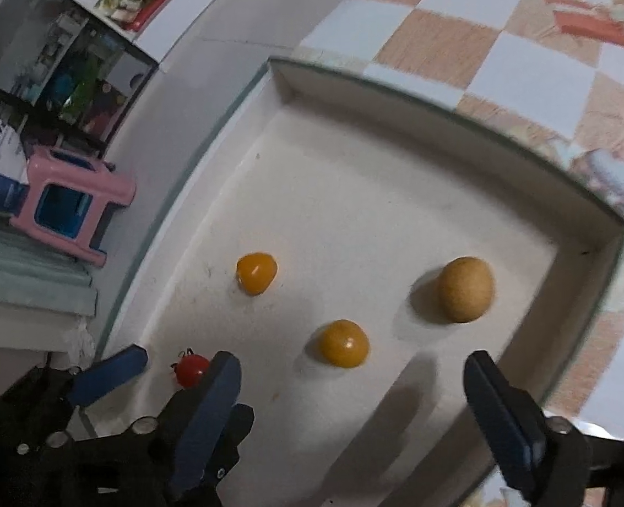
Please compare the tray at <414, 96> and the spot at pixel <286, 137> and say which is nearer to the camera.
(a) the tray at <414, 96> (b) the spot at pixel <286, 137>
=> (a) the tray at <414, 96>
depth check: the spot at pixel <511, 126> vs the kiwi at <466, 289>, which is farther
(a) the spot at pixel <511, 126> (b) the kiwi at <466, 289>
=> (a) the spot at pixel <511, 126>
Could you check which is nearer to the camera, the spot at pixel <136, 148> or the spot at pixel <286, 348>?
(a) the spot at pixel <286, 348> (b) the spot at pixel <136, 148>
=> (a) the spot at pixel <286, 348>
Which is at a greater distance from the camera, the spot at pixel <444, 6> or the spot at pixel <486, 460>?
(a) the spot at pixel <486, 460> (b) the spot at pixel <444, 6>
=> (b) the spot at pixel <444, 6>
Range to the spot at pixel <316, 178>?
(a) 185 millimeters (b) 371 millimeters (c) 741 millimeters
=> (a) 185 millimeters
